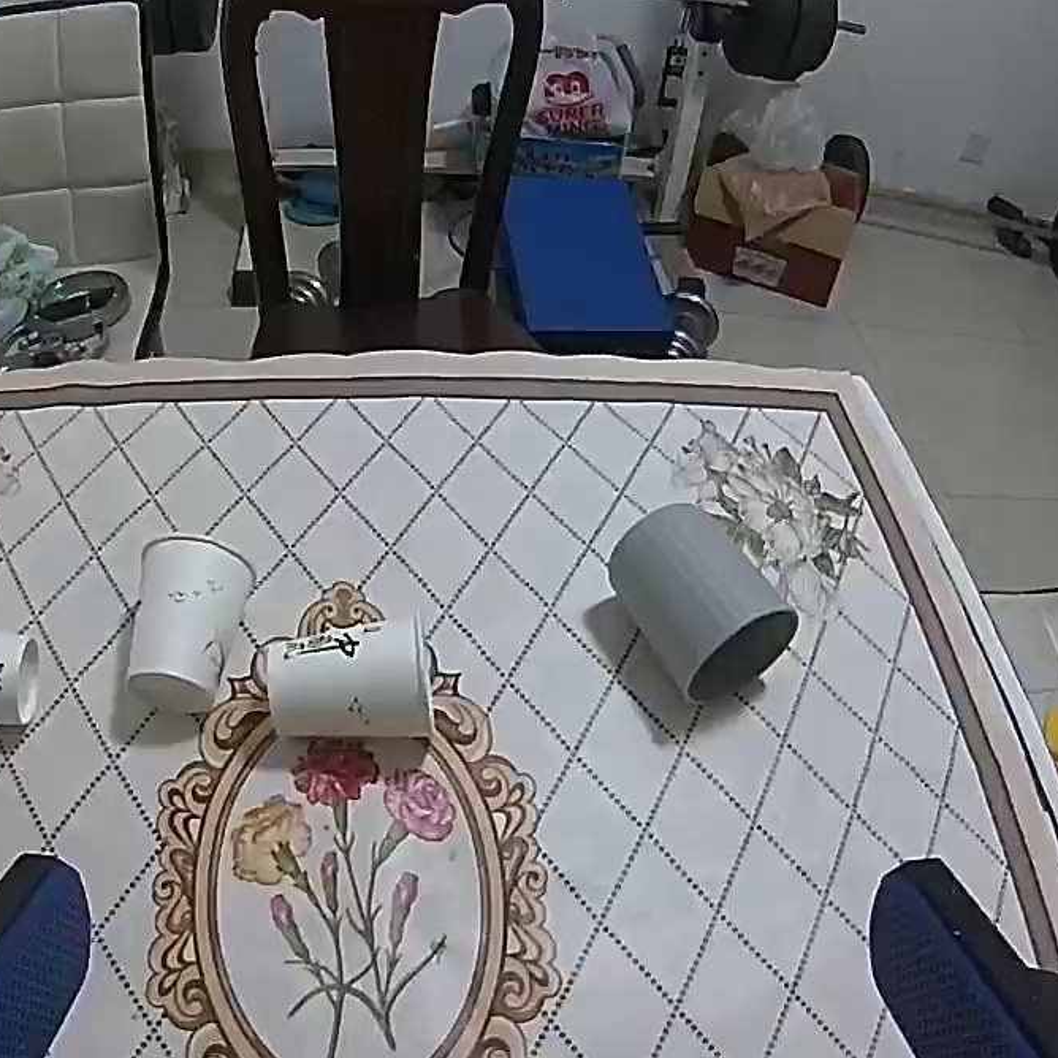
### Where would you grab the grey cup near (x=704, y=601), its right or left side, to pull it in toward the middle of the image?
left

### If y counts upward from the bottom of the image, does max(y of the grey cup near (x=704, y=601), y of the dark chair near (x=384, y=133)) equal the y of the grey cup near (x=704, y=601)?
no

### Taking x as the pixel column, increasing rightward, which object would argmax over x return: the grey cup near (x=704, y=601) or the dark chair near (x=384, y=133)?
the grey cup

